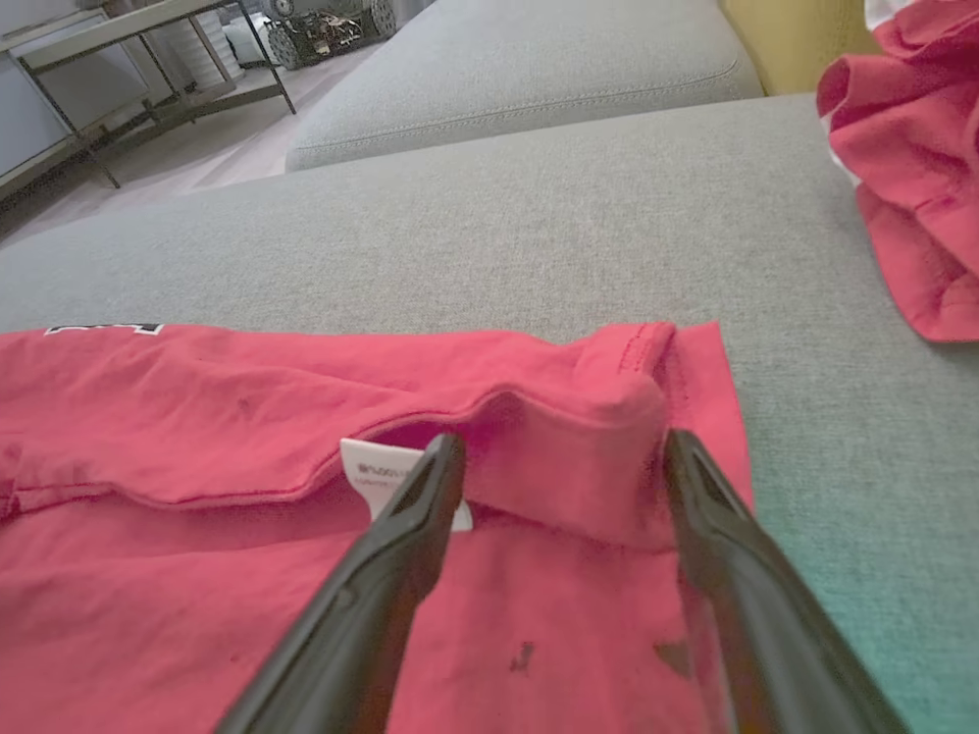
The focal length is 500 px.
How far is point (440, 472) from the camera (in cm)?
9.4
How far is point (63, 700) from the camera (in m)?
0.121
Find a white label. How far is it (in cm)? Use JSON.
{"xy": [376, 465], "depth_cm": 11.7}
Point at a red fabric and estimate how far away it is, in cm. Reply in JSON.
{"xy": [100, 610], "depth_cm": 13.1}
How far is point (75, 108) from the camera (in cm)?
189.6
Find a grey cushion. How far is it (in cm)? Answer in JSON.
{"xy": [499, 67], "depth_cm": 55.0}
